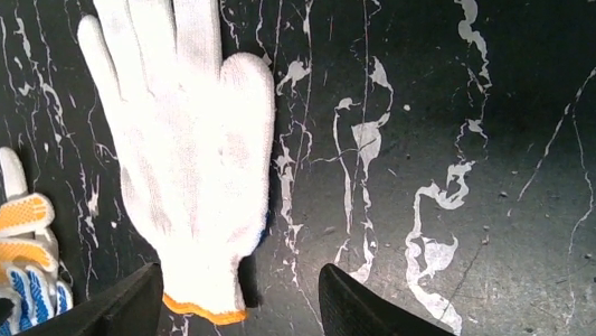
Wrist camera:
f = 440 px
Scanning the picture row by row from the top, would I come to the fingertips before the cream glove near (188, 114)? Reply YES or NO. NO
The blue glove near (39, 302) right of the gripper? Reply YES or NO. NO
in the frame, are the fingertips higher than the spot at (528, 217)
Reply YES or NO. NO
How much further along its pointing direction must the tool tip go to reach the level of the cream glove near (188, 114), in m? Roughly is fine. 0.13 metres
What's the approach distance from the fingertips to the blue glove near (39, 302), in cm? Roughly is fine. 12 centimetres
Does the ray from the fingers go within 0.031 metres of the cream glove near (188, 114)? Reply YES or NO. NO
